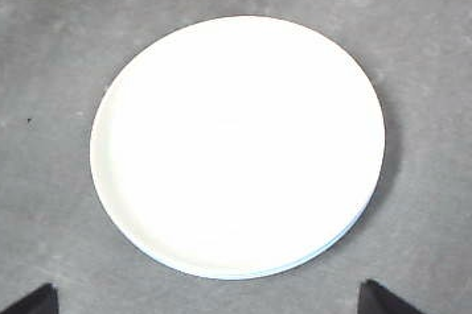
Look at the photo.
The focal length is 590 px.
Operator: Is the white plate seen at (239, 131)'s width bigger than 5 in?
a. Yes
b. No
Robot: a
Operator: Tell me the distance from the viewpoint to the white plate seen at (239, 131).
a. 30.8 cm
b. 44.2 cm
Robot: b
